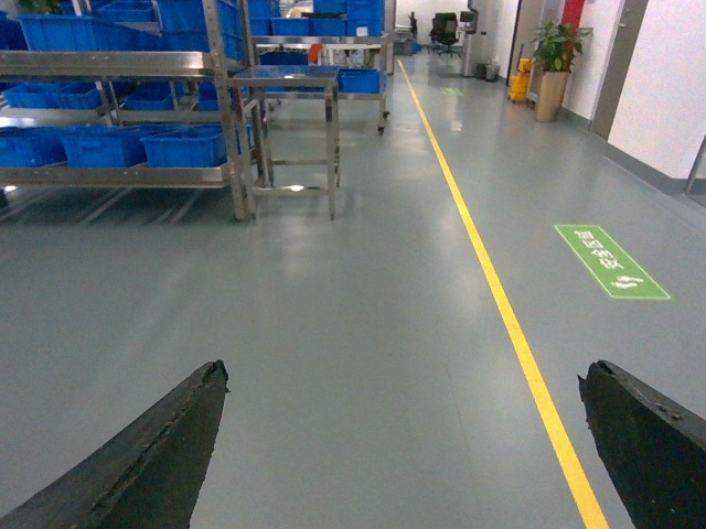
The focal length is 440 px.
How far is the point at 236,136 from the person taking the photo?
248.1cm

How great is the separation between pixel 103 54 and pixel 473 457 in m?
2.25

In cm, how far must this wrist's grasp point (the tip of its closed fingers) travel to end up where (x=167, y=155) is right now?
247.3

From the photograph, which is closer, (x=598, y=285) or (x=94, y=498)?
(x=94, y=498)

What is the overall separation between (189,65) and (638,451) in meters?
2.33

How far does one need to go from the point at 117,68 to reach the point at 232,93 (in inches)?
21.75

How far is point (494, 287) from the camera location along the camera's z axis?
197.9cm

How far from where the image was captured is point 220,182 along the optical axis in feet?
7.63

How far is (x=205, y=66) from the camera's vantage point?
205.5 cm

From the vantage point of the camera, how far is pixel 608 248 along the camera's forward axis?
7.581 feet

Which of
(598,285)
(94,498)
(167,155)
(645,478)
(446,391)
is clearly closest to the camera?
(94,498)

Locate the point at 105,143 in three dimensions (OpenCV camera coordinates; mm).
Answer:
(-1313, -678, 2288)

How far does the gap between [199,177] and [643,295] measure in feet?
7.20

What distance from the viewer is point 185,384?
87 millimetres

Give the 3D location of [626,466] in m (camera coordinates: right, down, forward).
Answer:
(0.053, 0.038, 0.087)

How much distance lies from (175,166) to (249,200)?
17.13 inches

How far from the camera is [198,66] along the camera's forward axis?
2.02 metres

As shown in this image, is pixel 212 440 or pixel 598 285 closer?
pixel 212 440

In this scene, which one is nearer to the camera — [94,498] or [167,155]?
[94,498]

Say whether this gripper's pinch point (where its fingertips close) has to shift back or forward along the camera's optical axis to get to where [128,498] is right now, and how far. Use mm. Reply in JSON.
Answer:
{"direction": "back", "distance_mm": 37}

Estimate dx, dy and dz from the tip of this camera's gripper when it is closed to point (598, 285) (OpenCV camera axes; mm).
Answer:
(1068, 30, 1879)

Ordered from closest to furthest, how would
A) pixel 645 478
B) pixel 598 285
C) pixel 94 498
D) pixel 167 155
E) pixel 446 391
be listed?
pixel 94 498
pixel 645 478
pixel 446 391
pixel 598 285
pixel 167 155

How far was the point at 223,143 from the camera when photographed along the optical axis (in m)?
2.45

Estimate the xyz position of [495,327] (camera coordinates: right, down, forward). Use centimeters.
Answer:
(53.1, 20.9, 171.7)

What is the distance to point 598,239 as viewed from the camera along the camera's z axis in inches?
94.13

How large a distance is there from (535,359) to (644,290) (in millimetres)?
791

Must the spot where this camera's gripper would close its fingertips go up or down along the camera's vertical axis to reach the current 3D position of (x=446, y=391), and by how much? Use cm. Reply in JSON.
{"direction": "down", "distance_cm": 35.9}
